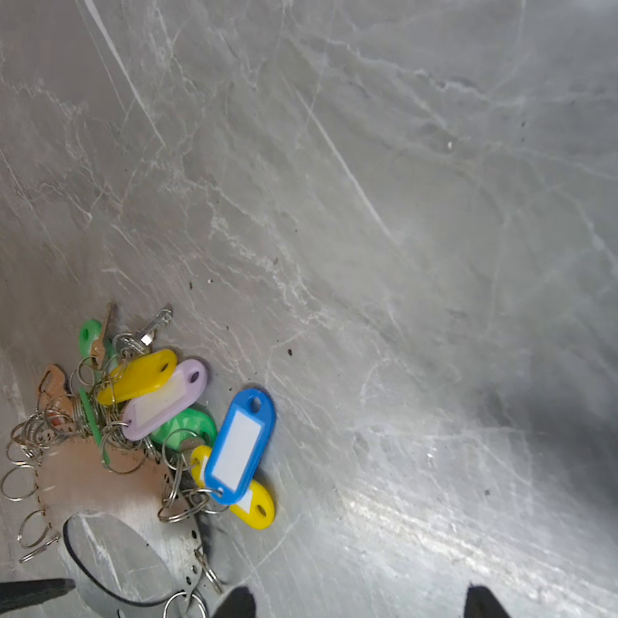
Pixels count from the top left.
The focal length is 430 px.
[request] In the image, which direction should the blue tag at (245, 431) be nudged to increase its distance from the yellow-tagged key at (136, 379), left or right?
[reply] right
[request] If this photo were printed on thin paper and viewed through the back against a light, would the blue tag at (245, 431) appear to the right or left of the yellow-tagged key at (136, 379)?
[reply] left
